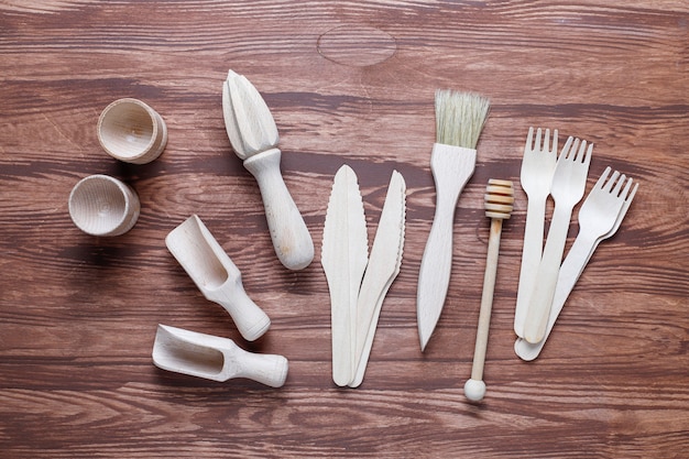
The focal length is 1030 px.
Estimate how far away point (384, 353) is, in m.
0.789
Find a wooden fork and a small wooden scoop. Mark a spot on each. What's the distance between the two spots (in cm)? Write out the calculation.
Wooden fork: at (534, 214), depth ≈ 78.5 cm
Small wooden scoop: at (214, 358), depth ≈ 77.7 cm
Offset in the image plane ≈ 26.6 cm
Depth offset = 78.5 − 77.7 = 0.8 cm
Straight-line distance = √(offset in the image plane² + depth offset²) = √(26.6² + 0.8²) = 26.6 cm
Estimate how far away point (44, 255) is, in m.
0.797
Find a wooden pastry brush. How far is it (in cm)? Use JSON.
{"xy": [449, 187], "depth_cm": 77.8}
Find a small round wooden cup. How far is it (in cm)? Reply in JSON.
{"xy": [104, 206], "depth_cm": 78.5}
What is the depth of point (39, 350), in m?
0.795
